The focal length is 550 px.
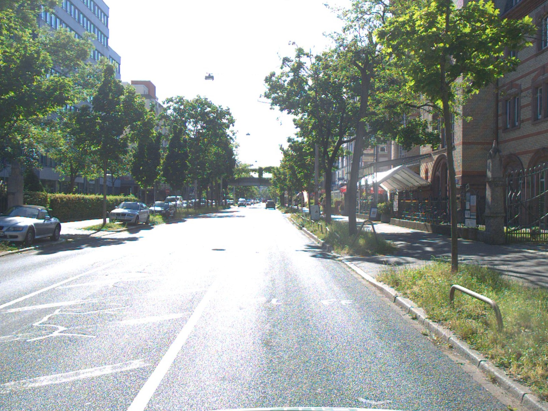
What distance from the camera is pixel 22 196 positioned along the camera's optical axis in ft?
96.1

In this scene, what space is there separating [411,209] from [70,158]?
42.7 m

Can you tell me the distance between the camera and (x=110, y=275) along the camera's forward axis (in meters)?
11.5

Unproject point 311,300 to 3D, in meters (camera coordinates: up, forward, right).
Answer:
(-1.43, 8.70, 0.59)

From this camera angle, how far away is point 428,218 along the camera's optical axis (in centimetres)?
2477

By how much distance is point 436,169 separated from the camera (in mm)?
36496

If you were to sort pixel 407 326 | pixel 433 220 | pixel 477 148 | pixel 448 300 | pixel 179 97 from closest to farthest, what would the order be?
pixel 407 326 → pixel 448 300 → pixel 433 220 → pixel 477 148 → pixel 179 97

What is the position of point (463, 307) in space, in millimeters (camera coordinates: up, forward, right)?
(-1200, 6815, 2346)

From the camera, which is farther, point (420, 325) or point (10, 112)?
point (10, 112)

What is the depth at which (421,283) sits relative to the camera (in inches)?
364

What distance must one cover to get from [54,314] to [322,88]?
20.2m

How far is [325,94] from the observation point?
25722mm

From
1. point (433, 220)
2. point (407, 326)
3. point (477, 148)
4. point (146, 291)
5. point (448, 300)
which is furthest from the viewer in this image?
point (477, 148)

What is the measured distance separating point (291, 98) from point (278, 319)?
2283 centimetres

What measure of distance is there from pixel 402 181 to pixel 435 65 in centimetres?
3281

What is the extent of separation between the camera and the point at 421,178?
37.3 meters

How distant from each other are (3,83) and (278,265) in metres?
10.4

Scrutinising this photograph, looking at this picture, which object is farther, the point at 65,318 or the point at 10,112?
the point at 10,112

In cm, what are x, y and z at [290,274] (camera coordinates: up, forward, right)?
(-142, 1200, 36)

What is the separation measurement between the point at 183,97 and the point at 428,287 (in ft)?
224

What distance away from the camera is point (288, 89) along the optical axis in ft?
95.9

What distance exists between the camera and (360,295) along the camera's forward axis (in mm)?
9333

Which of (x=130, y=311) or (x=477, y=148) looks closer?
(x=130, y=311)
